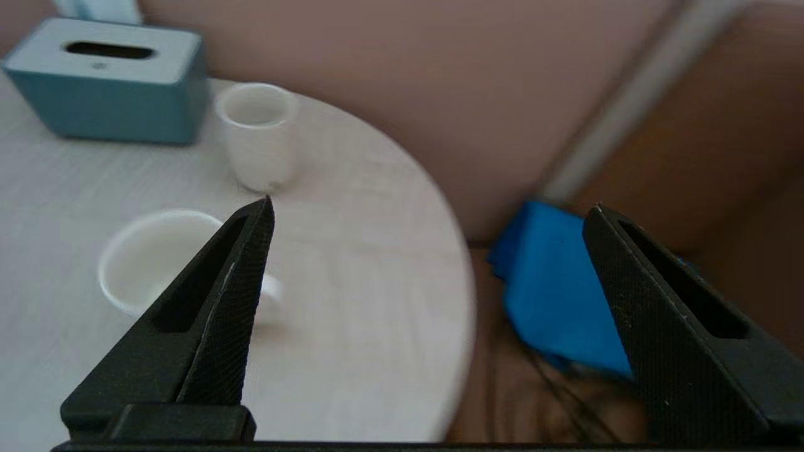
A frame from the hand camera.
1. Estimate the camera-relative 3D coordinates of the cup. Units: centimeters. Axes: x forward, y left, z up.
(42.6, 15.7, 12.8)
